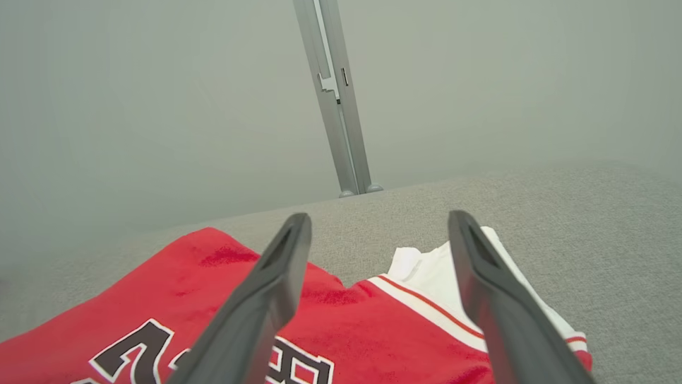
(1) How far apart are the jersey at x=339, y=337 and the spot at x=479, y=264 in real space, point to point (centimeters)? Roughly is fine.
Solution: 16 cm
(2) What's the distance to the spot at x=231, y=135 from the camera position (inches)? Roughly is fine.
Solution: 30 in
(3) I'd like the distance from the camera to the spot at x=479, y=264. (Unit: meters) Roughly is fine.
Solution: 0.08 m
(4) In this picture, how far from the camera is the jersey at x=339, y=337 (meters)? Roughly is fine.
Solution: 0.22 m
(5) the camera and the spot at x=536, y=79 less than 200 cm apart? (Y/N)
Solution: Y
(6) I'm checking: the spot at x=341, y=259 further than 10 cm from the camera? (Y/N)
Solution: Y
